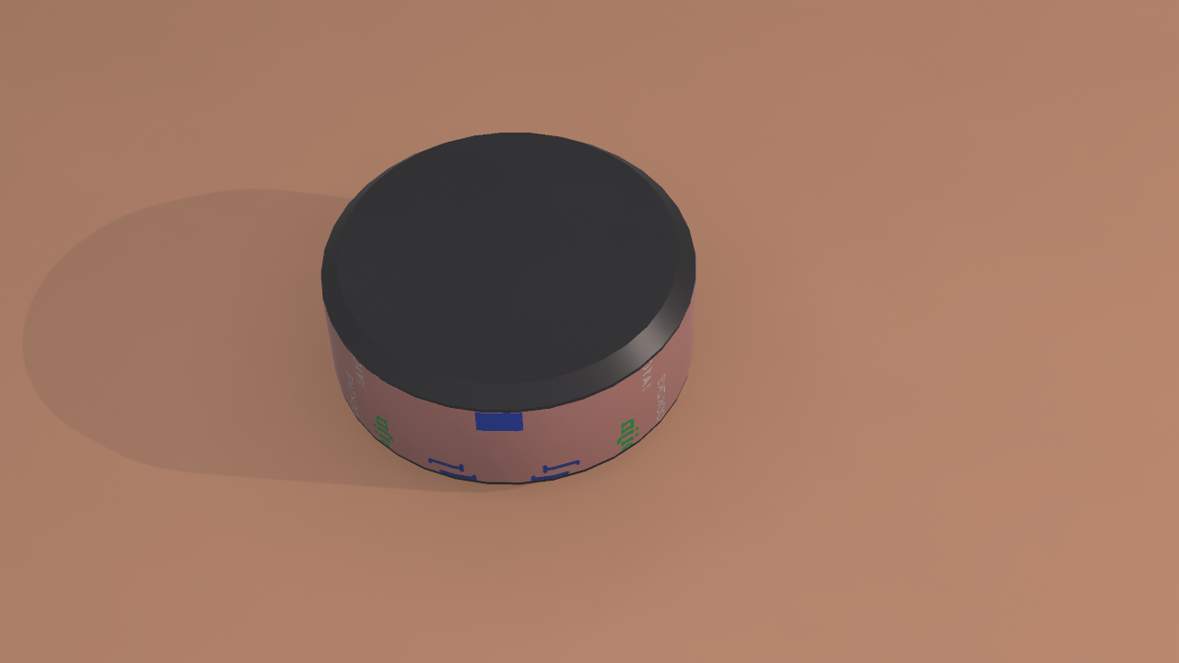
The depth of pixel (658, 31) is 21in.
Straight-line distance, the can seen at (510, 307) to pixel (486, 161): 2in.
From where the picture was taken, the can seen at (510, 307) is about 17in away.
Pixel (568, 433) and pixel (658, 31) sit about 6in from each other.
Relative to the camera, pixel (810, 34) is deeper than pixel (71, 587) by 5in.
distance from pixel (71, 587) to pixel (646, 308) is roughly 5in
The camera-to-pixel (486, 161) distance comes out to 18in.
